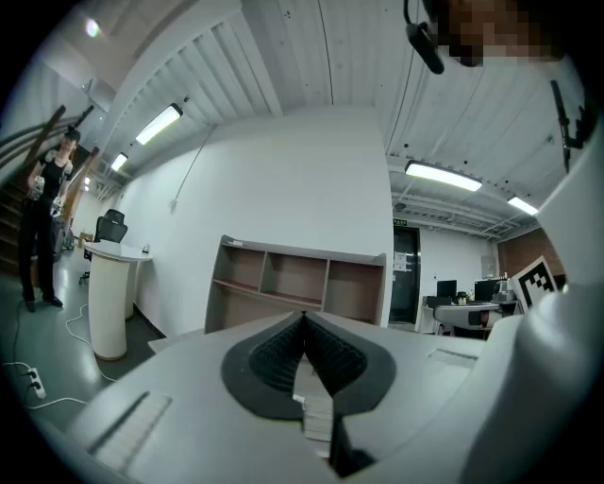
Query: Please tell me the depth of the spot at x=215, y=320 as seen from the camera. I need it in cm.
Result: 70.6 centimeters
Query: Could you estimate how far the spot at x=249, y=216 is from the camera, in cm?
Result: 91.5 centimeters
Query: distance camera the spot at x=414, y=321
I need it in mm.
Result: 2492 millimeters
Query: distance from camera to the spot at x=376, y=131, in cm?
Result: 92.8 centimeters
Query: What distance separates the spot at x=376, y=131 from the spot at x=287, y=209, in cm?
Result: 100.6 centimeters
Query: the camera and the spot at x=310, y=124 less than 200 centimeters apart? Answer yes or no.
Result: yes
